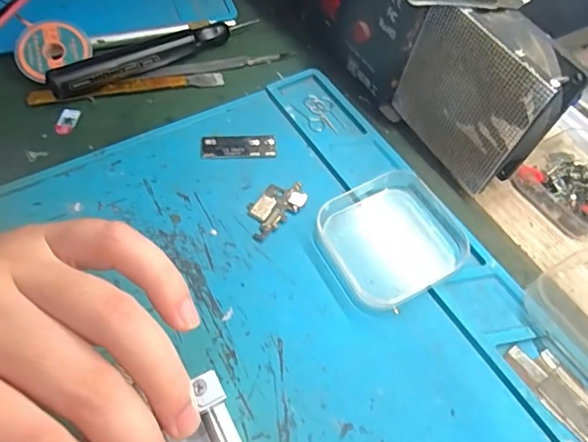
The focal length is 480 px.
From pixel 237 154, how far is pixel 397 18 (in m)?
0.12

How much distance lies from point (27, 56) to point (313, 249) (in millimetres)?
221

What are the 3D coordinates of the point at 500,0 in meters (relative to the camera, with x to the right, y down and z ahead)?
(0.101, -0.108, 0.239)

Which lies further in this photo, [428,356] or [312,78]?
[312,78]

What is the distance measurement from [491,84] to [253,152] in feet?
0.44

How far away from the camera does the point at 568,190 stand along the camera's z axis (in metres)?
0.28

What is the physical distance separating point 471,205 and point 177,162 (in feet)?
0.57

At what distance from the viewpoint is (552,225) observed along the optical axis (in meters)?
0.28

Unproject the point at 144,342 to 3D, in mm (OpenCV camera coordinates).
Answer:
(-48, 39, 154)

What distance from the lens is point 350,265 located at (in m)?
0.25

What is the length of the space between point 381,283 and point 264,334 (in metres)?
0.07

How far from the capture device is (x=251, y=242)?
0.26 m

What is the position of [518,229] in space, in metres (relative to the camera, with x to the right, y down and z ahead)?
(0.129, 0.005, 0.283)

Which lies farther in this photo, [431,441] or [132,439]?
[431,441]

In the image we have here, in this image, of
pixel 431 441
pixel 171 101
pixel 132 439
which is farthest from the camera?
pixel 171 101

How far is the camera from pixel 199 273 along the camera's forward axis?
0.24m

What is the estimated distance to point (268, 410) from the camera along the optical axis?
21.3 centimetres

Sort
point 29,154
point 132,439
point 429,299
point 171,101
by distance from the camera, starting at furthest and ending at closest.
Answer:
point 171,101
point 29,154
point 429,299
point 132,439

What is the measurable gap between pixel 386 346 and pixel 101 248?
0.14m

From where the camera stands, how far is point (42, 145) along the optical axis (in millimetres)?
283

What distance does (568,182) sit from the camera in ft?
0.93

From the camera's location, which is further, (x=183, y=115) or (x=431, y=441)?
(x=183, y=115)

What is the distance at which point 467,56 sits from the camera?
246 mm
